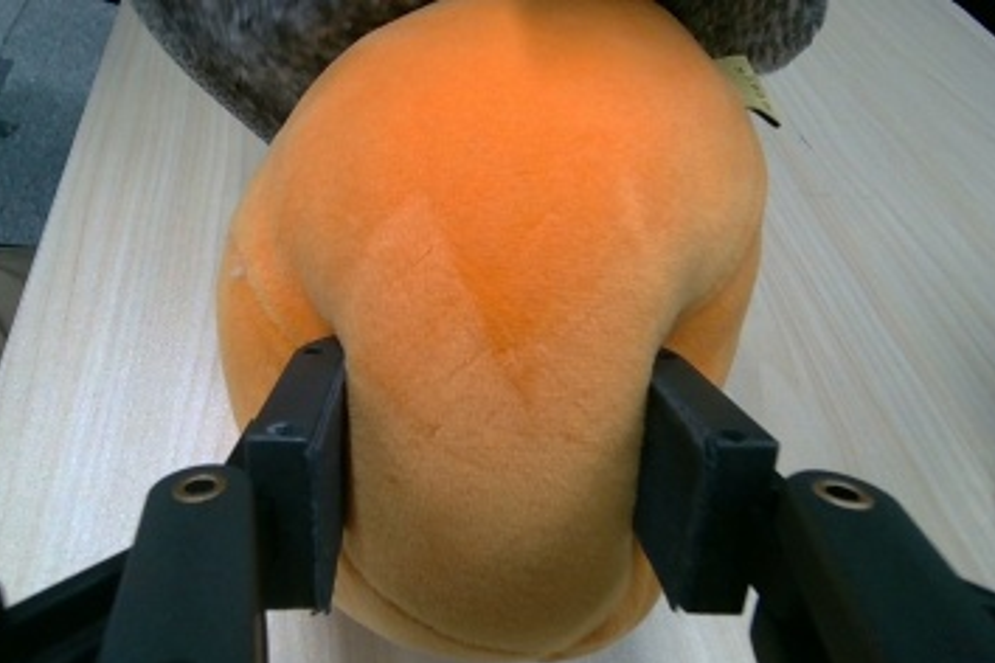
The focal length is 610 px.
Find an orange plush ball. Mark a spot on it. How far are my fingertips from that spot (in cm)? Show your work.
Where the fingertips would meet: pixel (469, 373), depth ~ 11.2 cm
Orange plush ball: pixel (498, 223), depth ~ 8.1 cm
Forward = object depth - fingertip depth = 8.1 - 11.2 = -3.1 cm
Right of the fingertips ~ 0.1 cm
Down from the fingertips ~ -2.2 cm
Straight-line distance = sqrt(forward**2 + right**2 + down**2) = sqrt((-3.1)**2 + 0.1**2 + (-2.2)**2) = 3.8 cm
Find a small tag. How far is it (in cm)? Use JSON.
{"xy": [743, 66], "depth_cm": 13.3}
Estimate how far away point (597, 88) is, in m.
0.085
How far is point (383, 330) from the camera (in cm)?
8.3
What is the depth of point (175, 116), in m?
0.243
